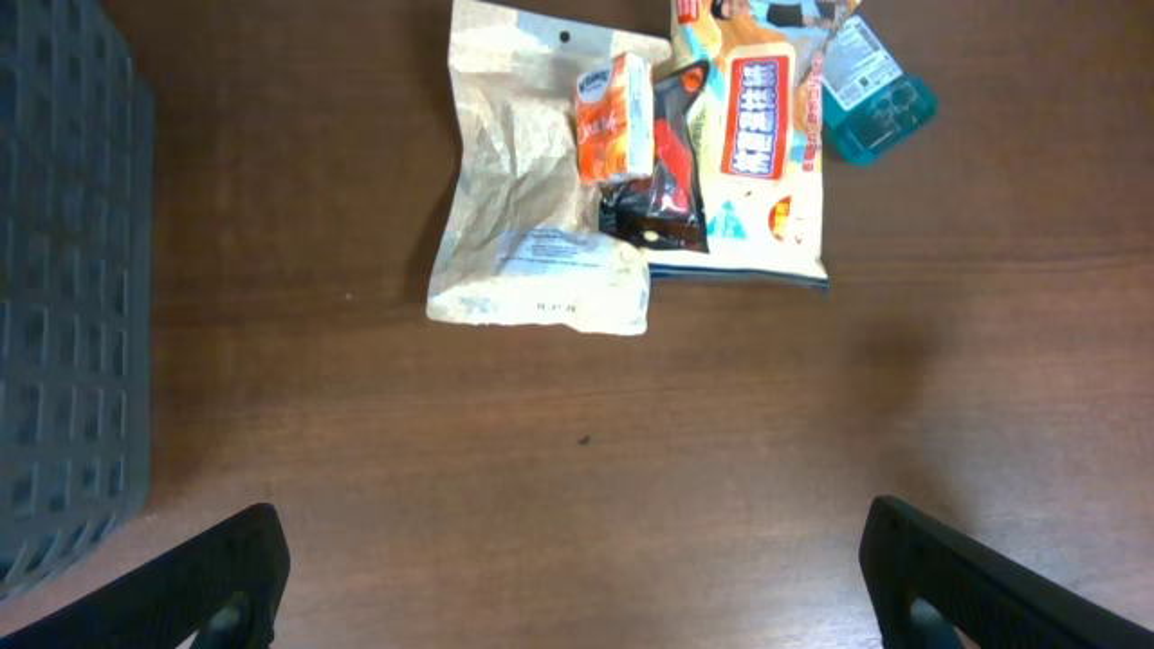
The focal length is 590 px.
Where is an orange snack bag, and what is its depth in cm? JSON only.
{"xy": [615, 87], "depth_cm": 36.9}
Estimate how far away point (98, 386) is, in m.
0.313
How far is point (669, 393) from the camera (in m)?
0.412
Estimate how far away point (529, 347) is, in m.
0.409
